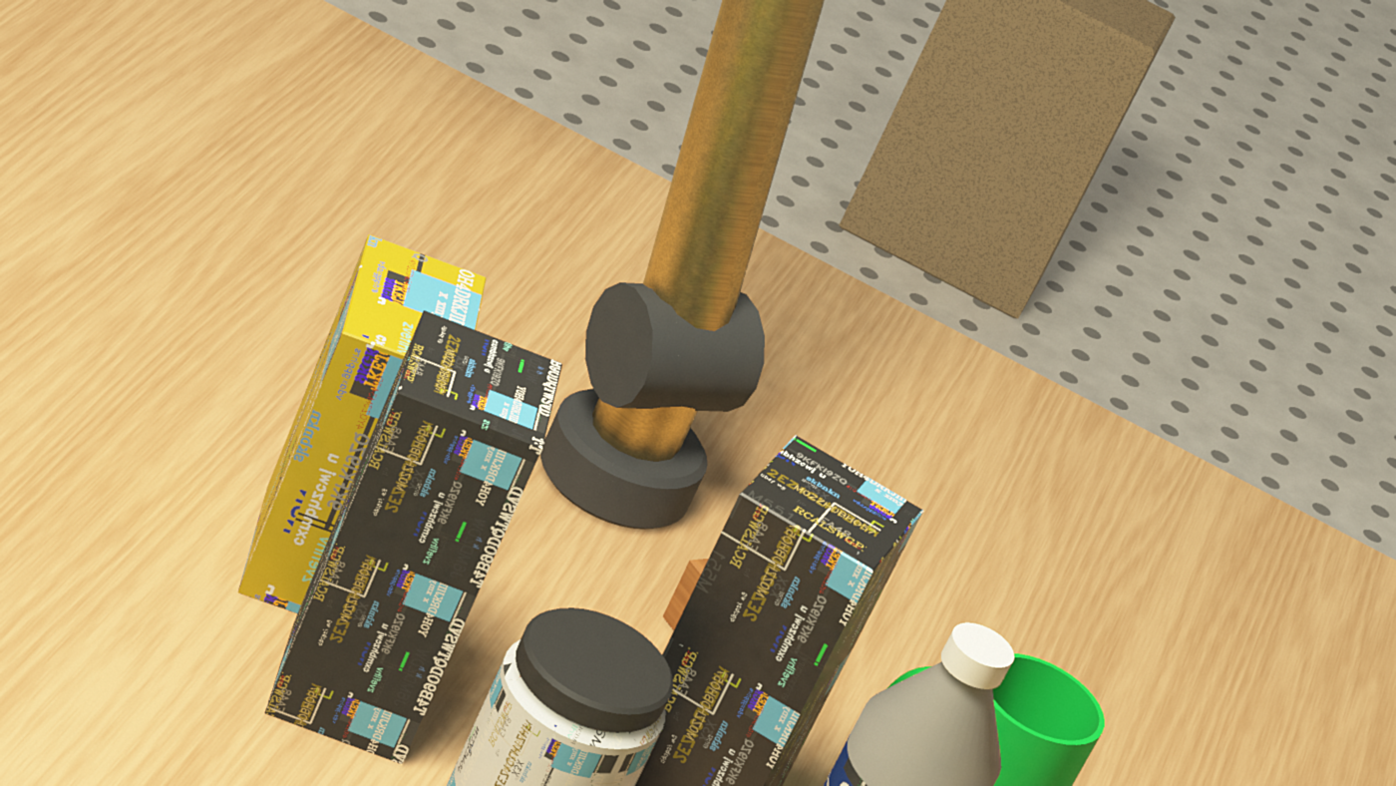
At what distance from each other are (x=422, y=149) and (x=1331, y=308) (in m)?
1.989

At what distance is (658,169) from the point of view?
372.9 centimetres

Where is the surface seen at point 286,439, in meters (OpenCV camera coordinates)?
(-0.207, 0.023, 1.890)

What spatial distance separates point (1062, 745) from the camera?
1.796m

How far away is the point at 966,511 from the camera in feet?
7.071

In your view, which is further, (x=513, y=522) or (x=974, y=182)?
(x=974, y=182)

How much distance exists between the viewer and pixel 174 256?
2.055 m

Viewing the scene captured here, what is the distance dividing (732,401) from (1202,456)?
1.747 m

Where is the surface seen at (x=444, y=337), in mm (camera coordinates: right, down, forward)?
(-116, -25, 1716)

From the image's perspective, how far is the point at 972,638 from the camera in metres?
1.687

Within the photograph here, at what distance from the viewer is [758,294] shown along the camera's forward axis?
2.269 m

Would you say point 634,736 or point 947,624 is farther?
point 947,624

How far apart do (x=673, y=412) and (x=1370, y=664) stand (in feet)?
1.560

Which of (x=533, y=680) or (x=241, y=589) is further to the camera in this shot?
(x=241, y=589)

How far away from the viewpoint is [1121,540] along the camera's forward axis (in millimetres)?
2196

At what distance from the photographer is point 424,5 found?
3824 millimetres

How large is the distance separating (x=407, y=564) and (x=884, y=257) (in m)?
2.084
